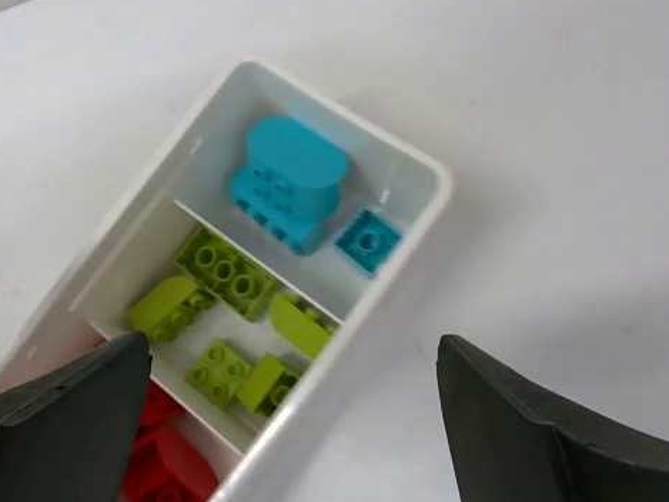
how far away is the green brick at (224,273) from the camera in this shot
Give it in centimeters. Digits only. 36.1
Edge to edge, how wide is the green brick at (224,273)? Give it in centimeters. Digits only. 3.1
